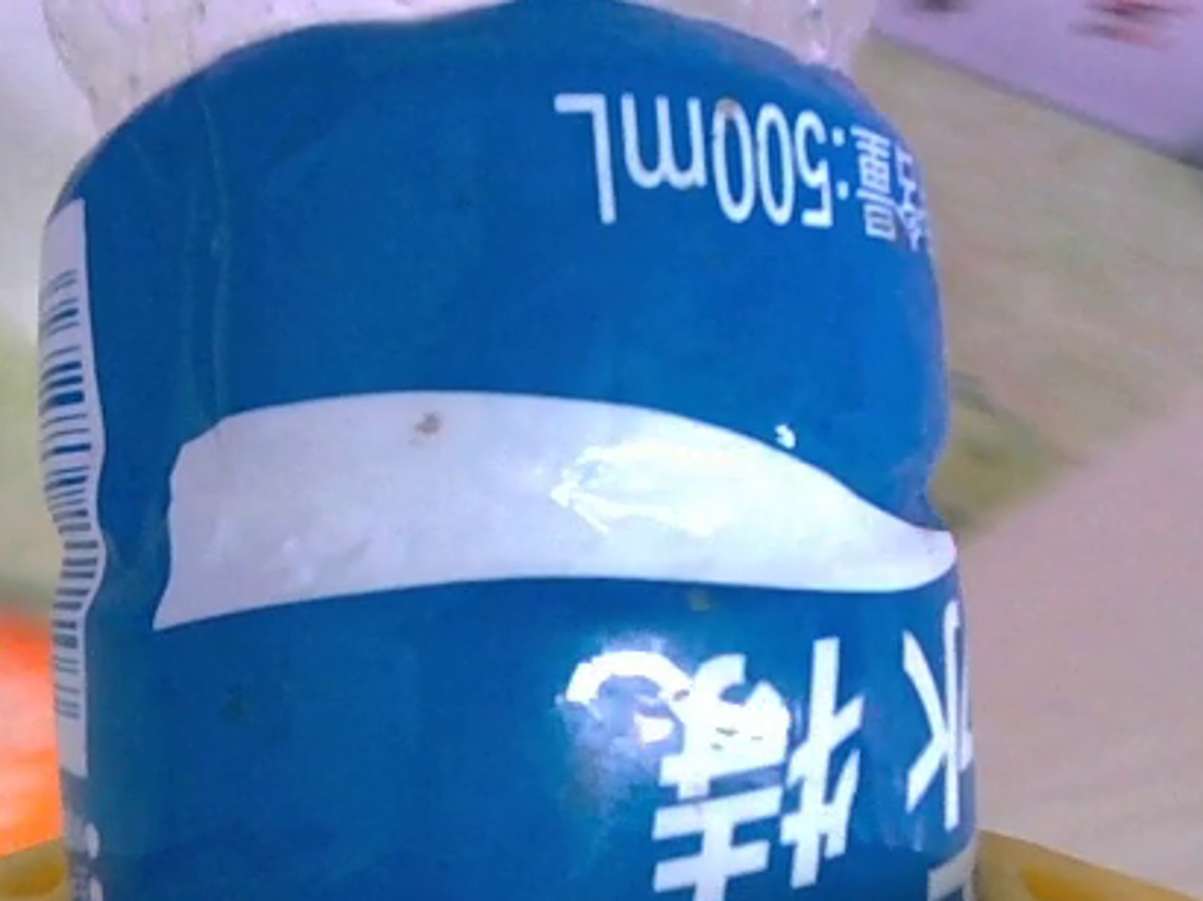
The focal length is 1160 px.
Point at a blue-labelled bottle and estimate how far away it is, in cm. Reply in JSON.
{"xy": [512, 617], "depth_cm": 5.3}
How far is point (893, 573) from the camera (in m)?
0.062
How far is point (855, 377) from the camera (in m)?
0.063
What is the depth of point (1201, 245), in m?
0.760
